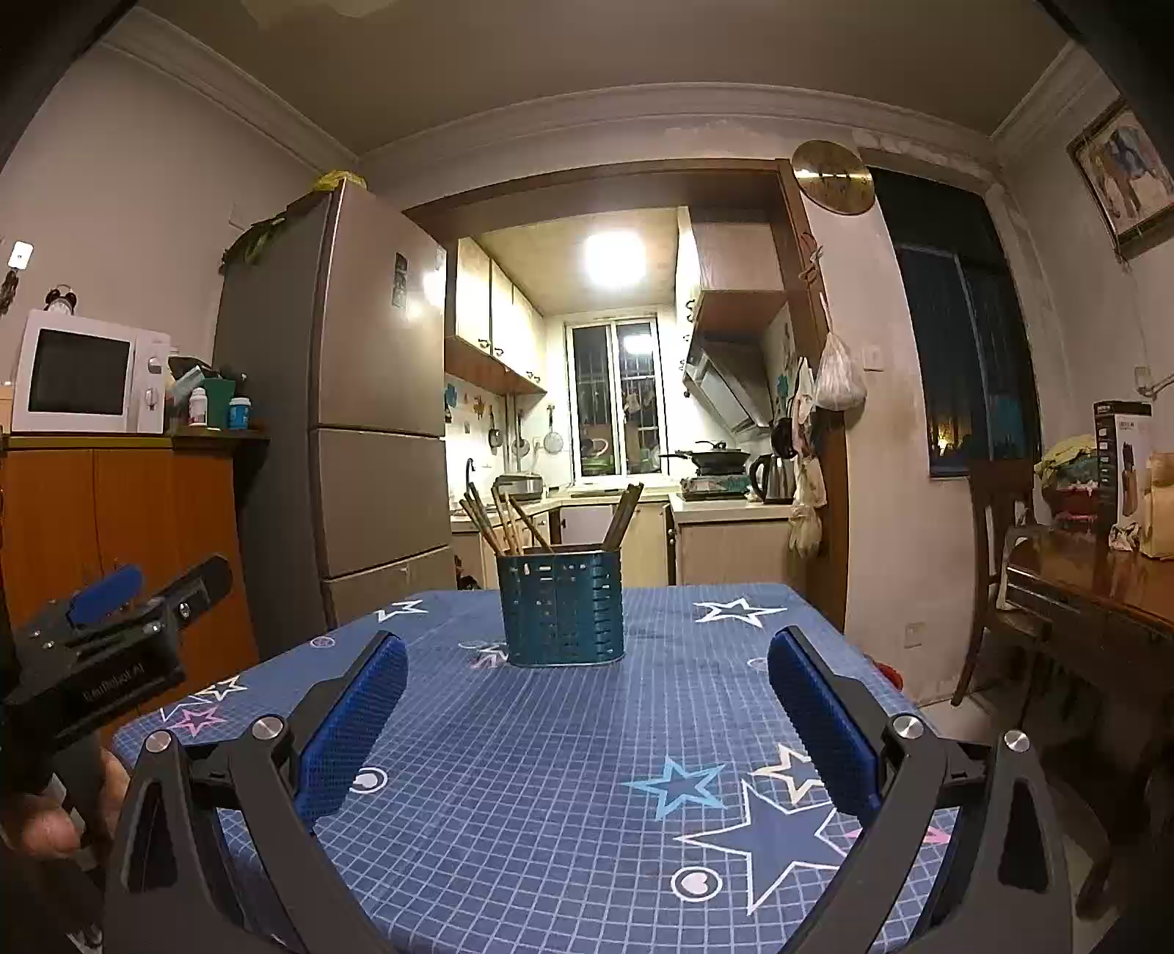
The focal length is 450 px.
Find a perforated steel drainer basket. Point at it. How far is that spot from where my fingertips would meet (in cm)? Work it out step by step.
Where the fingertips would meet: pixel (588, 625), depth: about 12.9 cm
Perforated steel drainer basket: pixel (564, 597), depth: about 52.1 cm
Ahead = object depth - fingertip depth = 52.1 - 12.9 = 39.2 cm
Right of the fingertips: about -2.5 cm
Down from the fingertips: about 7.7 cm
Total distance = sqrt(ahead^2 + right^2 + down^2) = sqrt(39.2^2 + (-2.5)^2 + 7.7^2) = 40.0 cm
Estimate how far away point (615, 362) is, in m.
3.704
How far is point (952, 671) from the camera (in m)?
1.262
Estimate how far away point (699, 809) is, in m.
0.244
